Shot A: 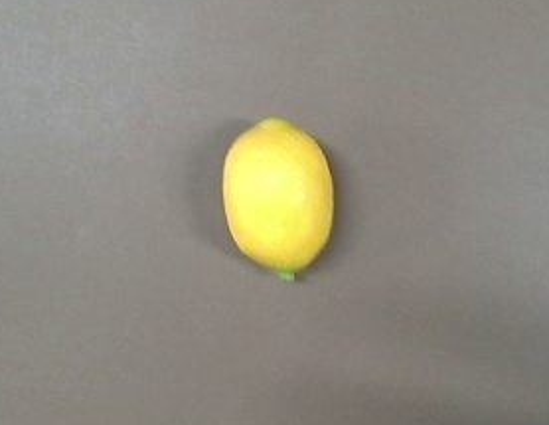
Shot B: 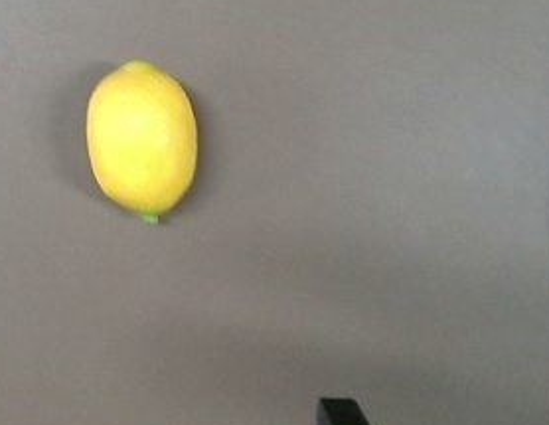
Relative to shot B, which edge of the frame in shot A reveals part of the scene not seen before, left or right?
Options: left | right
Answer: left
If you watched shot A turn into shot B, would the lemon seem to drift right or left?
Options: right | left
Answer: left
